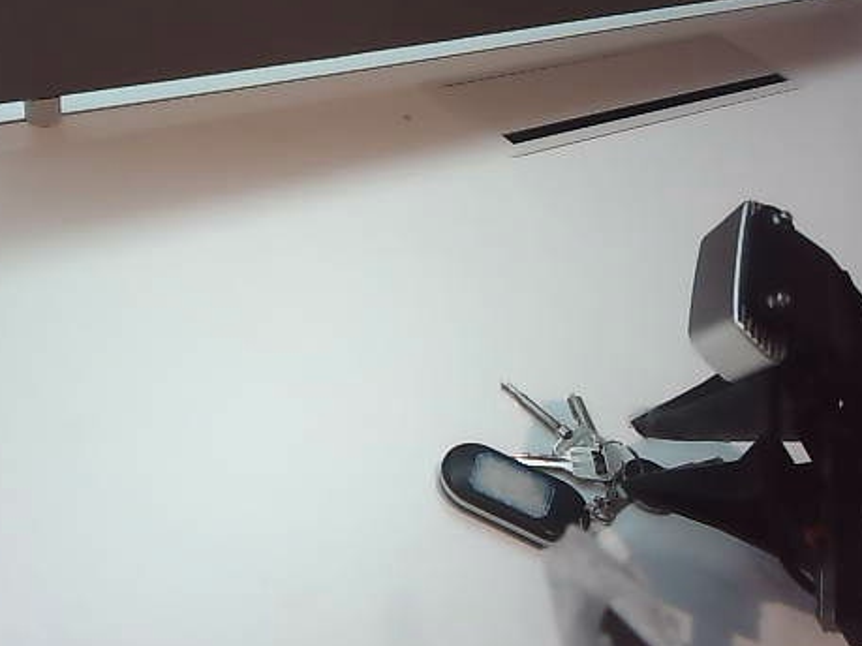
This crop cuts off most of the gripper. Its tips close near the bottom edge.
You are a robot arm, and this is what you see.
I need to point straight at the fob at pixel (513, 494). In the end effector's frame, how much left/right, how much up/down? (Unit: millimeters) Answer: To center the fob at pixel (513, 494) on the tool axis, the gripper moves 96 mm right and 193 mm down.
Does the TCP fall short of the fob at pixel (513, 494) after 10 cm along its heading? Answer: Yes
